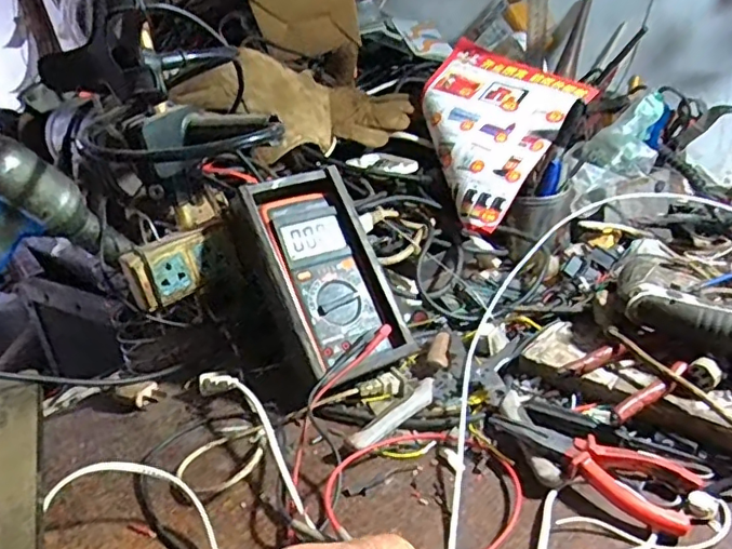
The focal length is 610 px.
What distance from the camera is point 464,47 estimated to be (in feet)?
2.897

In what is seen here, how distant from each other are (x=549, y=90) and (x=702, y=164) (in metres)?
0.327

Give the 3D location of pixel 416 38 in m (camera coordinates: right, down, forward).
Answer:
(0.093, -0.428, 1.097)

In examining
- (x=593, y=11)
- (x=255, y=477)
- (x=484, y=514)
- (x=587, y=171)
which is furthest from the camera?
(x=593, y=11)

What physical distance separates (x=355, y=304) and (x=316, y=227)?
0.274ft

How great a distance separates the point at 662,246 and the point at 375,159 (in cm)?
38.7

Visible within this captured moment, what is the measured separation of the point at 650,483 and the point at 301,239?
0.358 metres

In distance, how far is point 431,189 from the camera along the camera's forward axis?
0.766m

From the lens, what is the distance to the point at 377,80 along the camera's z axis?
1.024 m

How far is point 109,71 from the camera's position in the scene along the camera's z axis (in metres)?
0.398

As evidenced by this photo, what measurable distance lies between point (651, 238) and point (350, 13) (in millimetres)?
524

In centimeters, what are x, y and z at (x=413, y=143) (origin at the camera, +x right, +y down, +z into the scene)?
(6.5, -17.7, 81.8)

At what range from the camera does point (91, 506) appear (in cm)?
46.4

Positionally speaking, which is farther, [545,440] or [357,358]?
[357,358]

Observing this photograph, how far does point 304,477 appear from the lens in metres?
0.470

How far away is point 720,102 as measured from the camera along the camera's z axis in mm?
895

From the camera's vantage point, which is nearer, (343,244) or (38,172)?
(38,172)

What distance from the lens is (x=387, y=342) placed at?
1.911 feet

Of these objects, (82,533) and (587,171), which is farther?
(587,171)

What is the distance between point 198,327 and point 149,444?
144 mm

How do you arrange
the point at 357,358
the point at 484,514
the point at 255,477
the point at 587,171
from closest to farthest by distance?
the point at 484,514 → the point at 255,477 → the point at 357,358 → the point at 587,171

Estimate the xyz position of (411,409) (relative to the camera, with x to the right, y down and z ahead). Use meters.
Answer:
(0.039, 0.114, 0.513)

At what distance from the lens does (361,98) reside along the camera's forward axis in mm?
900
